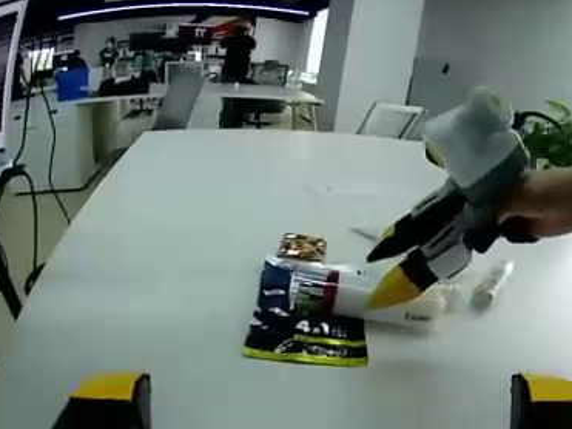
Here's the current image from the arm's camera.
Operator: Quick one: depth of the spot at pixel column 128, row 340? In feet, please. Leave out the unit.
Robot: 0.9
Operator: What's the distance to the spot at pixel column 386, row 50 from the camera position? In feet, please. Leave out the unit.
Robot: 8.8
Operator: Please tell me whether the spot at pixel column 235, row 338 or the spot at pixel column 458, row 67 is farther from the camera.
Robot: spot at pixel column 458, row 67
Operator: What distance separates the spot at pixel column 295, row 97 from the camera? In feet, please. Leave out the unit.
Robot: 8.6
Operator: How much distance separates the camera from the spot at pixel column 440, row 62? In feet, please. Leave out the unit.
Robot: 10.2
